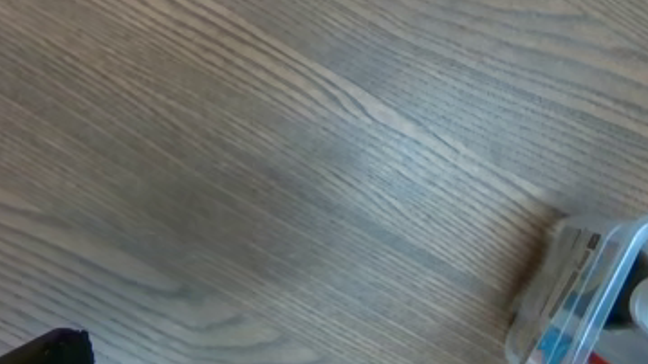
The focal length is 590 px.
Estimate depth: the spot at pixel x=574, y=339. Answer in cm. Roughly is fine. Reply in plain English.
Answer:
Approximately 31 centimeters.
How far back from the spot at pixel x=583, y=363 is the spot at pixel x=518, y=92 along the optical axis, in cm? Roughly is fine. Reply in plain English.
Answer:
I'd say 8 centimeters.
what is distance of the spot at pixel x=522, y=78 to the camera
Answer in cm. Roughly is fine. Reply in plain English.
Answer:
I'd say 38 centimeters.
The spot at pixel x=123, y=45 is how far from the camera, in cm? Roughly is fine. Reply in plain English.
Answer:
Depth: 36 centimeters.
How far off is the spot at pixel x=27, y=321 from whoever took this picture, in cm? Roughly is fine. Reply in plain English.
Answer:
Somewhere near 37 centimeters.
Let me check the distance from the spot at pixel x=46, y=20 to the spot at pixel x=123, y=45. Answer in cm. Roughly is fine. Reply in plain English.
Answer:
Looks like 5 centimeters.
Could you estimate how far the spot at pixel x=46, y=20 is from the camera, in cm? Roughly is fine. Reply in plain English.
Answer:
Estimated at 36 centimeters.
